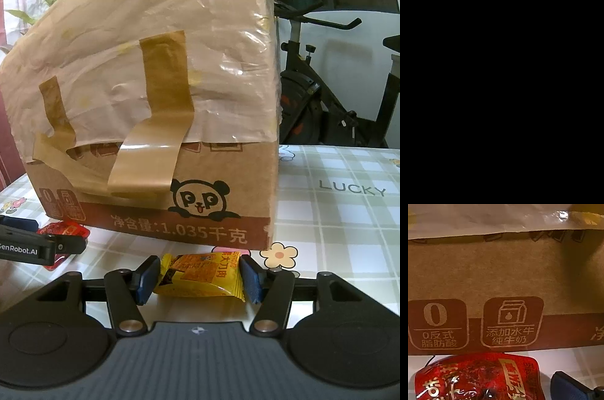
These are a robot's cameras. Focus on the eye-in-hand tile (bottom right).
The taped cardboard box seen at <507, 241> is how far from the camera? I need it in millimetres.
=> Its depth is about 111 mm.
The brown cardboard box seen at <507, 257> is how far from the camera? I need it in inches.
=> It's 4.6 in away.
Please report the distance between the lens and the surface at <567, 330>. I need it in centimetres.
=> Its depth is about 16.0 cm.
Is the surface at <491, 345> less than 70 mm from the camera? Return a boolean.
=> False
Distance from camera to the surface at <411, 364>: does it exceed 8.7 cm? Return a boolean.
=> True
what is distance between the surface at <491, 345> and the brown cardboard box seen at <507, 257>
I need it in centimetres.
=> roughly 6.4 cm
